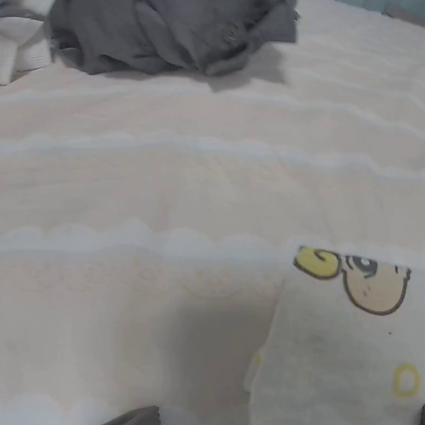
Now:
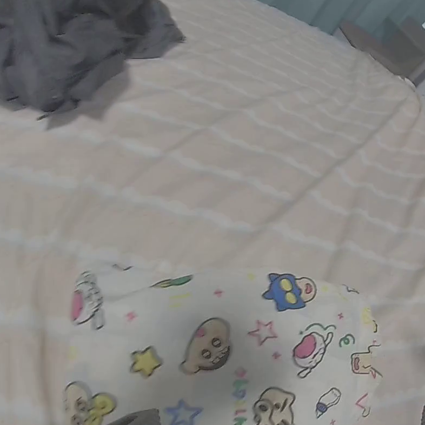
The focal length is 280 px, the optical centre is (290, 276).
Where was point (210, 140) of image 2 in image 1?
[414, 108]
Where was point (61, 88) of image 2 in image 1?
[241, 26]
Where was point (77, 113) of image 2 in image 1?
[246, 76]
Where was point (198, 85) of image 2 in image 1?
[351, 57]
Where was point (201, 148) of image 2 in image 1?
[416, 116]
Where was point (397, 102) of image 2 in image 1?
out of view
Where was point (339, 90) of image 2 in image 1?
out of view
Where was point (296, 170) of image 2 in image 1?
out of view
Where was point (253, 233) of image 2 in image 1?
out of view
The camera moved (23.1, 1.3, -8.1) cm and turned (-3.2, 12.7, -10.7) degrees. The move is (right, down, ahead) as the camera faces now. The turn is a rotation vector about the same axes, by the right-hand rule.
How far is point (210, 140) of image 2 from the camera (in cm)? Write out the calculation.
Match in image 1: (414, 108)
Lens distortion: too large to triangulate
Depth ≈ 37.4 cm
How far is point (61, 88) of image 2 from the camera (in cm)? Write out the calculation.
Match in image 1: (241, 26)
Lens distortion: too large to triangulate
Depth ≈ 22.9 cm
